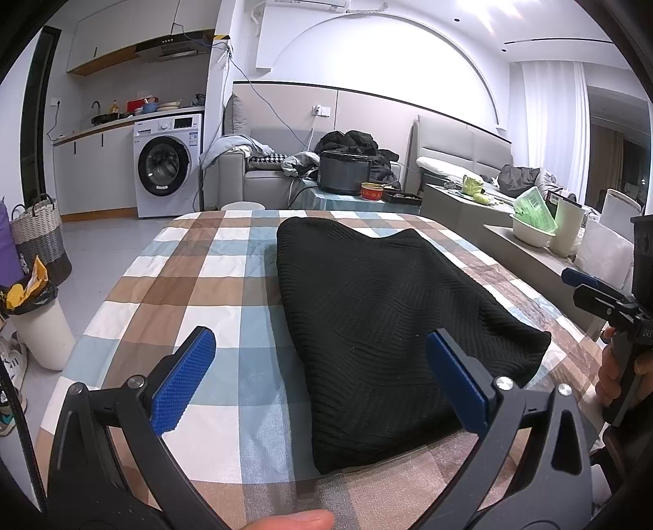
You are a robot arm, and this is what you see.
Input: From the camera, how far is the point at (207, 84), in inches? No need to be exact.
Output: 61 in
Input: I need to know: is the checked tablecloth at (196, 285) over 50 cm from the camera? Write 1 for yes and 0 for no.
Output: 0
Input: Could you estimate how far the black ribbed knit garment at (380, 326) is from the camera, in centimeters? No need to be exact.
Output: 24 cm
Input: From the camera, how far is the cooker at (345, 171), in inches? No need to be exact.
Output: 49 in
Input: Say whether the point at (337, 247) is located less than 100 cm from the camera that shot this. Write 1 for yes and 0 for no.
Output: 1
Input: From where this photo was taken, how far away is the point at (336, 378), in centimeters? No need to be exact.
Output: 18 cm
